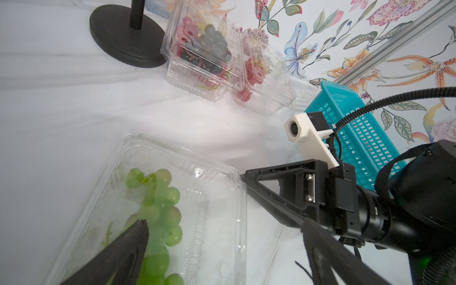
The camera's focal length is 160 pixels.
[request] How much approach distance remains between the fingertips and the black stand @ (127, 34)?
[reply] Around 215 millimeters forward.
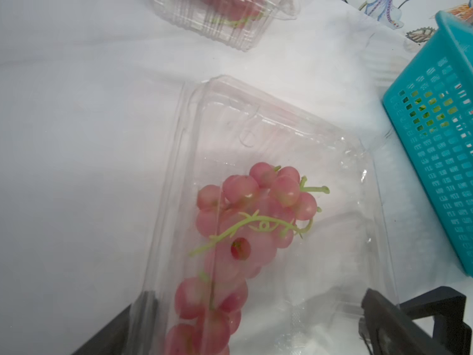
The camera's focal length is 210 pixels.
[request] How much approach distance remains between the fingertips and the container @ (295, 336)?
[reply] Around 27 millimeters forward.
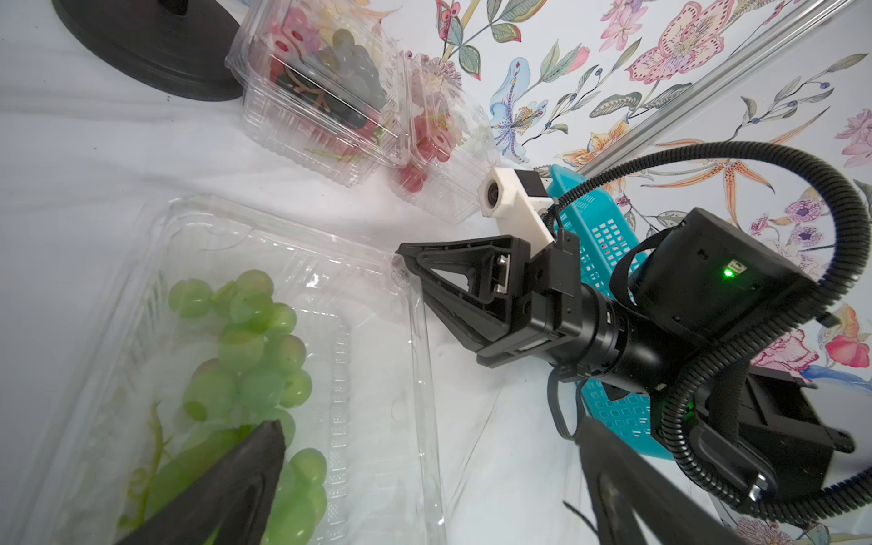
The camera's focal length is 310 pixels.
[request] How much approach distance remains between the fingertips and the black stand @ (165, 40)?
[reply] Around 183 millimeters forward.
